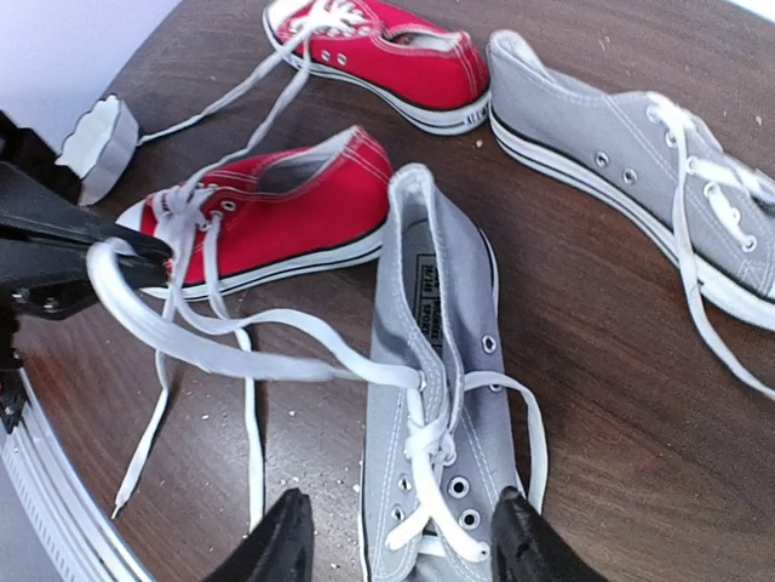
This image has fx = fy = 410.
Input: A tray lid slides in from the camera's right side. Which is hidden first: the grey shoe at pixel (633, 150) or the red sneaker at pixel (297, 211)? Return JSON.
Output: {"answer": "the grey shoe"}
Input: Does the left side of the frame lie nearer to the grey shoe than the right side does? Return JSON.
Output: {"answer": "no"}
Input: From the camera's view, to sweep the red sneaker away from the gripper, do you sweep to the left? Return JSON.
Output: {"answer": "yes"}
